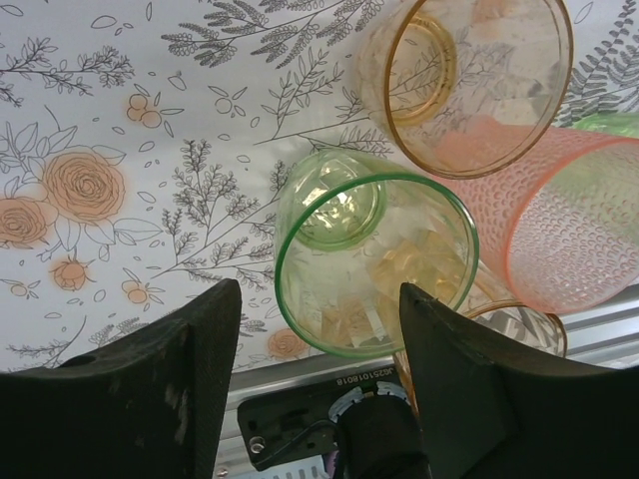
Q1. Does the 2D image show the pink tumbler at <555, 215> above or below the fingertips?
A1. Above

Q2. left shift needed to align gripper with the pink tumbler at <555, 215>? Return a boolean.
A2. False

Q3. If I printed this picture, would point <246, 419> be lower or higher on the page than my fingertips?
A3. Lower

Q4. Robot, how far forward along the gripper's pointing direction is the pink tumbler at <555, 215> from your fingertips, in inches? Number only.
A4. 0.9

